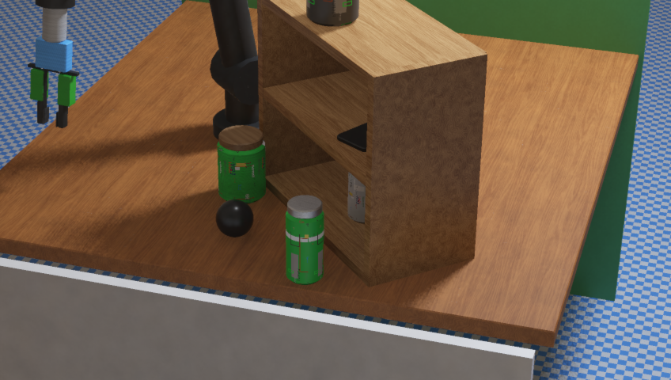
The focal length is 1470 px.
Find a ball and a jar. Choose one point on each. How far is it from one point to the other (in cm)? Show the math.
Ball: pixel (234, 218), depth ≈ 246.0 cm
Jar: pixel (305, 240), depth ≈ 232.1 cm
Gap across the image ≈ 12.5 cm
Depth gap = 246.0 - 232.1 = 13.9 cm
Distance = √(gap across the image² + depth gap²) = √(12.5² + 13.9²) = 18.7 cm
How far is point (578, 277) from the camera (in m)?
3.519
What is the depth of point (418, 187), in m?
2.323
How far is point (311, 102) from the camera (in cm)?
252.7
